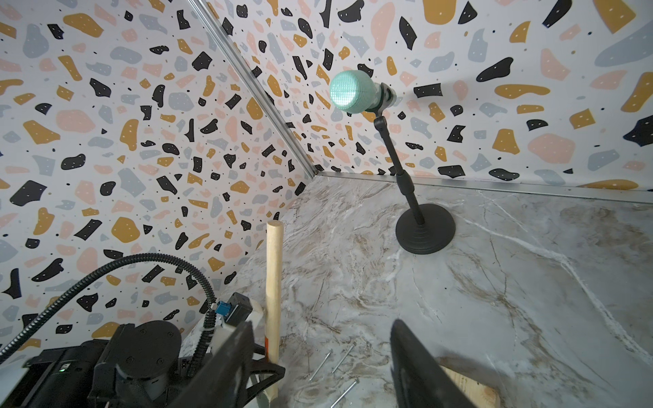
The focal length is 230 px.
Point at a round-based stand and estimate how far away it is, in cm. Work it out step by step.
Location: (422, 240)
Endpoints: (398, 240), (452, 218)
Size in the image = √((452 − 398)² + (240 − 218)²) = 58 px
Real size ≈ 11.2 cm
Depth = focal length × real size ÷ size in the image = 230 × 11.2 ÷ 58 = 44.4 cm
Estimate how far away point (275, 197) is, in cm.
87.7
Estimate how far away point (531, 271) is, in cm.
34.0
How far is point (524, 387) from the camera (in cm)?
27.1
